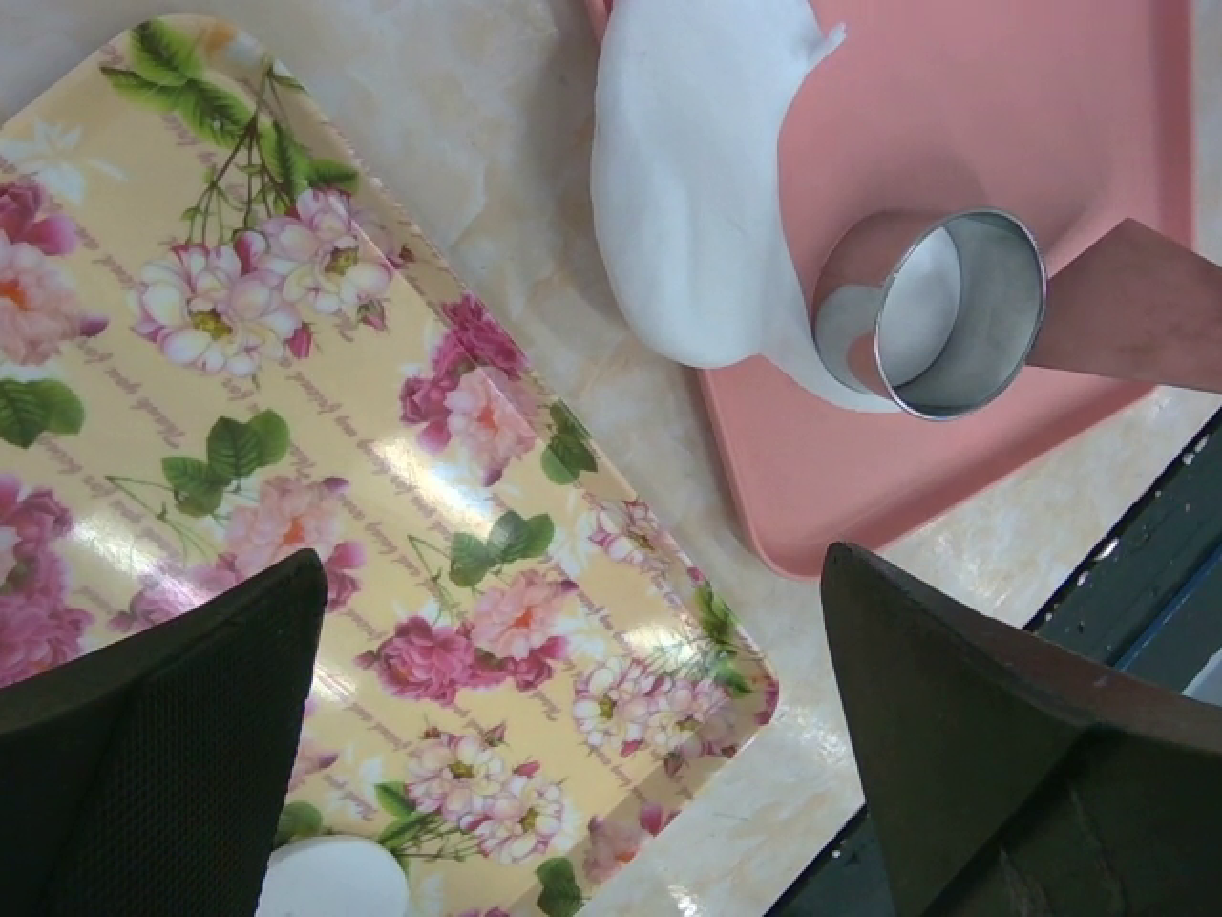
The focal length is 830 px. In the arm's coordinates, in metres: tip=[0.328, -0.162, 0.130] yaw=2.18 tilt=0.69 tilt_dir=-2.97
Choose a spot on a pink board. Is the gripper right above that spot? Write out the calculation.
Pink board: at (1012, 109)
Where the gripper would land: (458, 434)
Offset right in the image ≈ 0.202 m
Offset up in the image ≈ 0.103 m
Image right, in the arm's axes = (cos(yaw), sin(yaw)) = (cos(2.18), sin(2.18)) = (-0.572, 0.820)
Image up, in the arm's axes = (-sin(yaw), cos(yaw)) = (-0.820, -0.572)
Move = offset right × image right + offset up × image up = 0.202 × (-0.572, 0.820) + 0.103 × (-0.820, -0.572) = (-0.200, 0.107) m
New position = tip + move = (0.328, -0.162) + (-0.200, 0.107) = (0.128, -0.055) m
Distance to move = √((-0.200)² + 0.107²) = 0.227 m
Lined up (within 0.02 m)? 0.227 ≥ 0.02, so no
